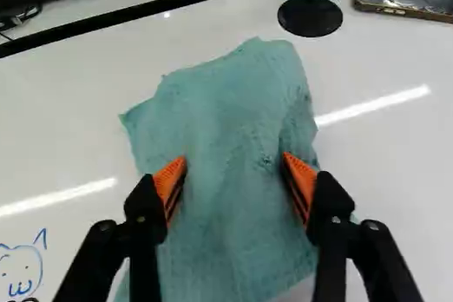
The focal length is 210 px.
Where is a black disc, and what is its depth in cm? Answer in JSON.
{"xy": [308, 16], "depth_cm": 29.2}
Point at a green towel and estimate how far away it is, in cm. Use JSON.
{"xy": [229, 112], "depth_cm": 18.7}
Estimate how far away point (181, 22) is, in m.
0.310
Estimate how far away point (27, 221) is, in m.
0.192
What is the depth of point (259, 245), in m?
0.140
